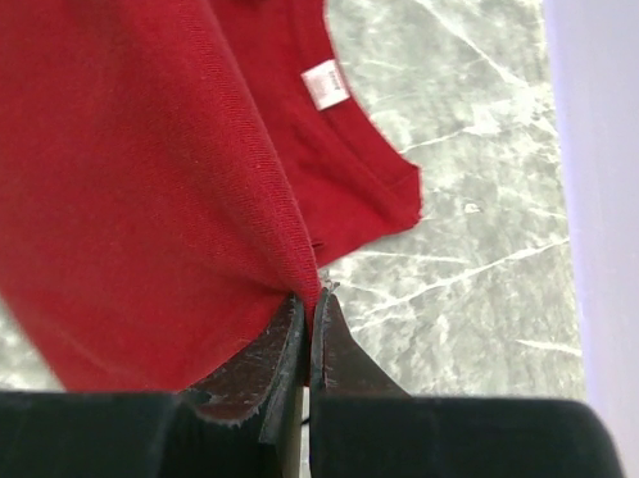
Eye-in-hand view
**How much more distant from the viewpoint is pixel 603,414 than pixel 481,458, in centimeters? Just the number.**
36.1

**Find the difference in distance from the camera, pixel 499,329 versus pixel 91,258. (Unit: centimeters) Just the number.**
16.1

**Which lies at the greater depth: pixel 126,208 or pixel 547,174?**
pixel 547,174

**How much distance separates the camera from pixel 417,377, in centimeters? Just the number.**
34.8

